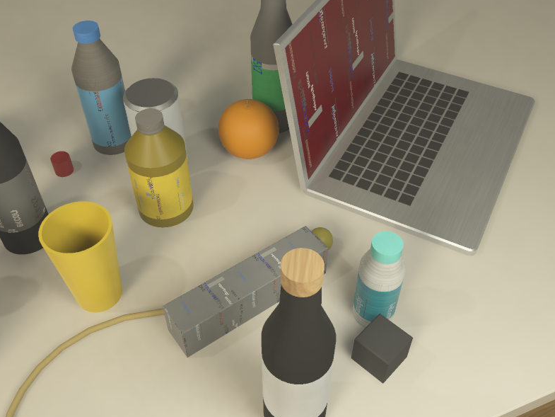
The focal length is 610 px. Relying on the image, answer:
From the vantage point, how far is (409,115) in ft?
2.872

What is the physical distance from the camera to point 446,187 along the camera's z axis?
779 millimetres

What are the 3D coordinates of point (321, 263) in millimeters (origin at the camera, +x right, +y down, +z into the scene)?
(30, 37, 420)

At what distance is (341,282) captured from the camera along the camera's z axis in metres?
0.692

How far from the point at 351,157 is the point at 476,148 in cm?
17.3

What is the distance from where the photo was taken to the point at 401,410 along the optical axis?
0.590 meters

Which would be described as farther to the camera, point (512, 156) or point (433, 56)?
point (433, 56)

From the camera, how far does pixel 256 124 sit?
77.8 centimetres

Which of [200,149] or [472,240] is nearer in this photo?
[472,240]

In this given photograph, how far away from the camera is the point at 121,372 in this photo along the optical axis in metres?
0.616

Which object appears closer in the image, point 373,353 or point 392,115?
point 373,353

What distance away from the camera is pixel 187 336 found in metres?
0.600

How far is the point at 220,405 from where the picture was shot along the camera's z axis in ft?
1.944

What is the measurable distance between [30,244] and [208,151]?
0.263 meters

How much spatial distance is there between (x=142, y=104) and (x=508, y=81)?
57.7cm

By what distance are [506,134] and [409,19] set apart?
13.25 inches

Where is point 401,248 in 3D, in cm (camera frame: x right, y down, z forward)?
(11.7, 3.8, 57.5)
